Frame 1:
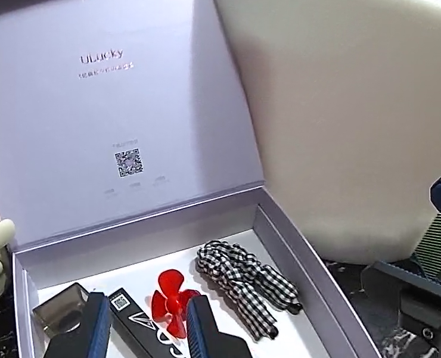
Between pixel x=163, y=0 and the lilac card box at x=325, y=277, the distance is 0.260 m.
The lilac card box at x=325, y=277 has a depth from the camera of 0.260 m.
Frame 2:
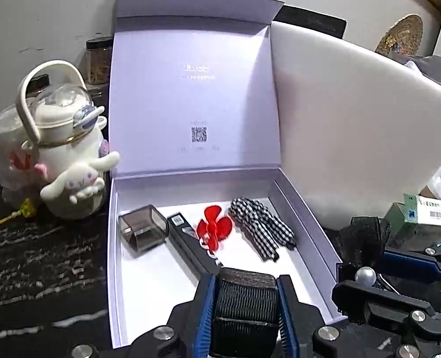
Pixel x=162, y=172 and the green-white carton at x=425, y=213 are 0.357 m apart.
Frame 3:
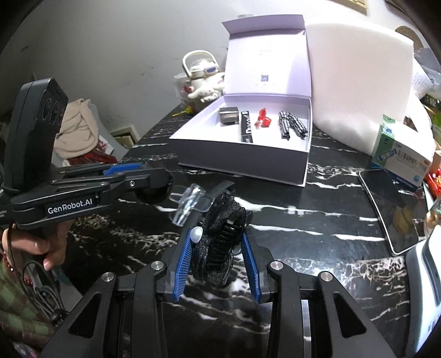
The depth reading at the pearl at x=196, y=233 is 0.105 m.
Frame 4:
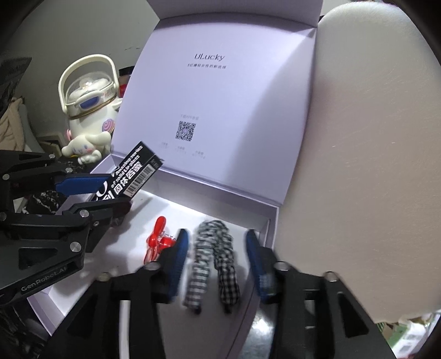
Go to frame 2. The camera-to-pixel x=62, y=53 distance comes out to 0.409 m.
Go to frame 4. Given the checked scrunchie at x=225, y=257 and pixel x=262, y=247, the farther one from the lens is the checked scrunchie at x=225, y=257.
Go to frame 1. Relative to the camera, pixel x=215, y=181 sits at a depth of 0.308 m.
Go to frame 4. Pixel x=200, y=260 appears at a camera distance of 0.148 m.
